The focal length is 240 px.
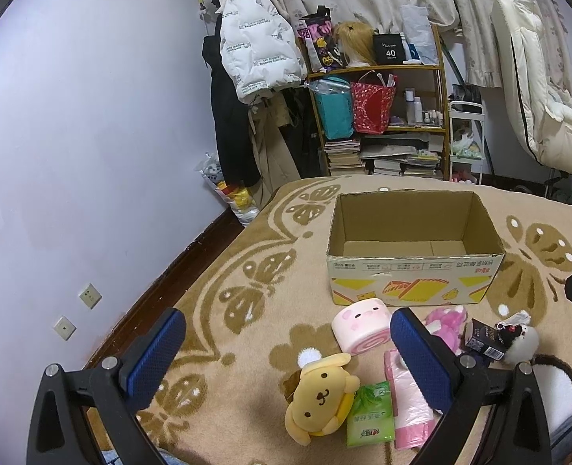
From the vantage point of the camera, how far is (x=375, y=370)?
26.0 cm

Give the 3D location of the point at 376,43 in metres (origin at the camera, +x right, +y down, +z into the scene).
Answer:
(0.430, -0.909, 0.839)

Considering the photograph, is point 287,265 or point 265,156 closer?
point 287,265

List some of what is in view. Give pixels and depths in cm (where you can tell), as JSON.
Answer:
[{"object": "pink plastic-wrapped pack", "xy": [410, 408], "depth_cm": 19.0}, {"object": "yellow floppy-eared dog plush", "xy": [319, 400], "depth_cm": 20.3}, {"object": "green tissue packet", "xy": [371, 418], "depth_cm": 19.0}, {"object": "cluttered yellow-framed shelf", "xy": [441, 101]}, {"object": "beige butterfly-patterned blanket", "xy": [229, 266], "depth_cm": 51.0}]

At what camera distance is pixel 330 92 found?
1017 millimetres

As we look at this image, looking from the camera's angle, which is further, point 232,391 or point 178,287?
point 178,287

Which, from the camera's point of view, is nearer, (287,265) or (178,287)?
(287,265)

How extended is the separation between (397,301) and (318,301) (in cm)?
12.4

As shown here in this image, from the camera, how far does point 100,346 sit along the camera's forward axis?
79.3 cm

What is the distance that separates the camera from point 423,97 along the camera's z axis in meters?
1.041

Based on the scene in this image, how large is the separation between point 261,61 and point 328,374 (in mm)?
1031

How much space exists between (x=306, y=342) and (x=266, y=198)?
3.669 ft

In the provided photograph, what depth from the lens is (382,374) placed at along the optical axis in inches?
9.97

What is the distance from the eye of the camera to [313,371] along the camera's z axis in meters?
0.233

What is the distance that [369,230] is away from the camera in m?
0.424

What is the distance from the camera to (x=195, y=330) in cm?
38.5

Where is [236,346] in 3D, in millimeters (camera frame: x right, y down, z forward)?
(-76, 173, 334)

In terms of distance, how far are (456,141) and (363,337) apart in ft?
3.916
